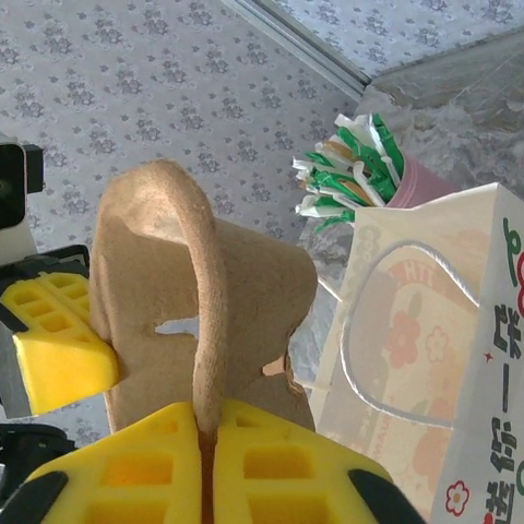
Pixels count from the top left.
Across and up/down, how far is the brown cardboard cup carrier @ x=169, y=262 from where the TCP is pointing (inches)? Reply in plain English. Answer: You point straight at the brown cardboard cup carrier @ x=169, y=262 after moving 0.4in left and 1.0in up.
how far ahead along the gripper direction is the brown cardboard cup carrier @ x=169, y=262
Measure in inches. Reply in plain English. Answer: Measured along the approach axis, the fingertips are short of the brown cardboard cup carrier @ x=169, y=262 by 1.1in.
